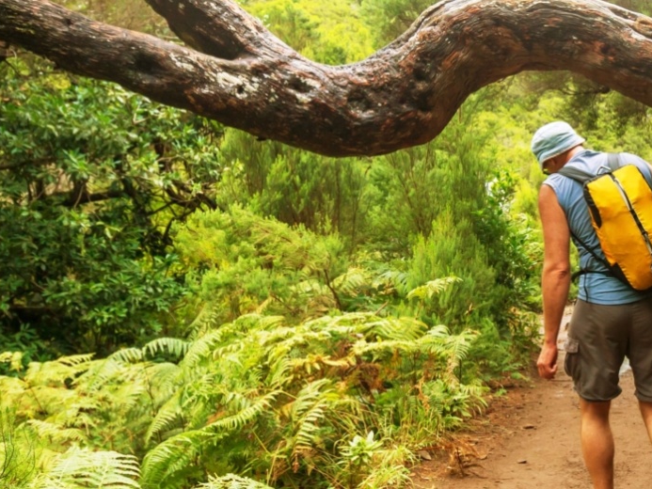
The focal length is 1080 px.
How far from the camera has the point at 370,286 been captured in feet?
30.5

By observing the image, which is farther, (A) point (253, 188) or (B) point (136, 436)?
(A) point (253, 188)

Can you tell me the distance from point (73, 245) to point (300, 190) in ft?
7.59

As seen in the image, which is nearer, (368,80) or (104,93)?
(368,80)

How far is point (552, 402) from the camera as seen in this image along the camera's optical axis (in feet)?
27.5

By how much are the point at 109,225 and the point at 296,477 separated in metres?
5.47

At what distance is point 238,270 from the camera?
8925mm

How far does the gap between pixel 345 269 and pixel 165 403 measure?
299cm

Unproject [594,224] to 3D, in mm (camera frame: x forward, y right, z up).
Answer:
(4719, 1192, 90)

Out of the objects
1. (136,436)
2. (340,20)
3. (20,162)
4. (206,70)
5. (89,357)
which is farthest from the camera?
(340,20)

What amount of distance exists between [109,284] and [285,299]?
7.95ft

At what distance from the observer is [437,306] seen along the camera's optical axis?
9.04 meters

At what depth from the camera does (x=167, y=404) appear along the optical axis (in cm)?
642

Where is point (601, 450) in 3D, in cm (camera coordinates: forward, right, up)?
(491, 128, -96)

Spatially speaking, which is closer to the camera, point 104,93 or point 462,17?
point 462,17

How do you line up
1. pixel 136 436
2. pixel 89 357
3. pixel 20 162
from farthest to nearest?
1. pixel 20 162
2. pixel 89 357
3. pixel 136 436

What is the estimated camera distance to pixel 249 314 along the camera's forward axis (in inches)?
310

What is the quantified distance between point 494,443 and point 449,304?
2057 millimetres

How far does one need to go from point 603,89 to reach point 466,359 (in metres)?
7.71

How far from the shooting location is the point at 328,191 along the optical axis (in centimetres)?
1012

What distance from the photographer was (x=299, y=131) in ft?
18.0

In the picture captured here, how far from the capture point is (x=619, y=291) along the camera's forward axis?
4779 millimetres

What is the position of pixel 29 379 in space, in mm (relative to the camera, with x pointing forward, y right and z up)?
(7661, -2005, -922)
